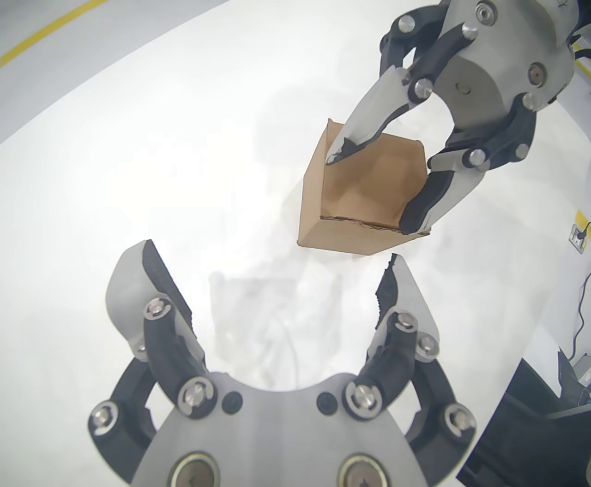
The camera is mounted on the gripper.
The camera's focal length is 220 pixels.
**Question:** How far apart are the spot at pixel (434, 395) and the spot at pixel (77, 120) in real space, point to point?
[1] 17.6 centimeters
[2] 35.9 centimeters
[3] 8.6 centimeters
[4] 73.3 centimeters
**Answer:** [2]

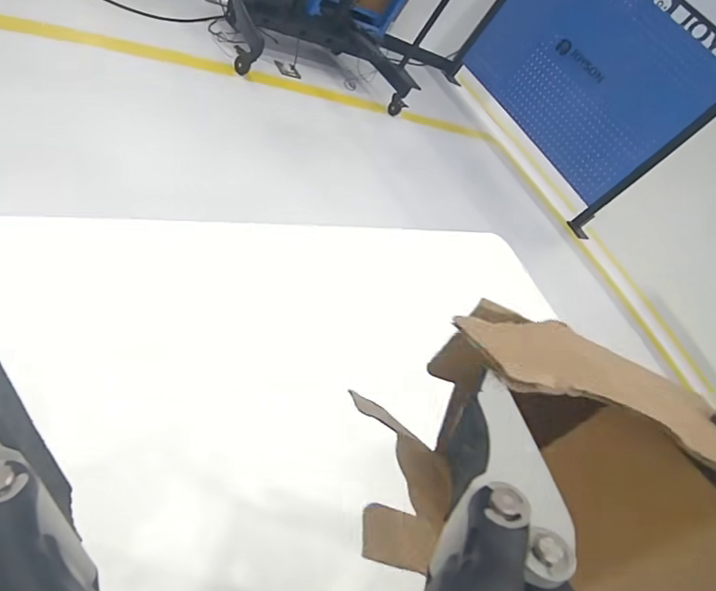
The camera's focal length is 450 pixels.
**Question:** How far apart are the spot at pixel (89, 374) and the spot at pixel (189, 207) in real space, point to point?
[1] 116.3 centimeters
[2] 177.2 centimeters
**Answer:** [1]

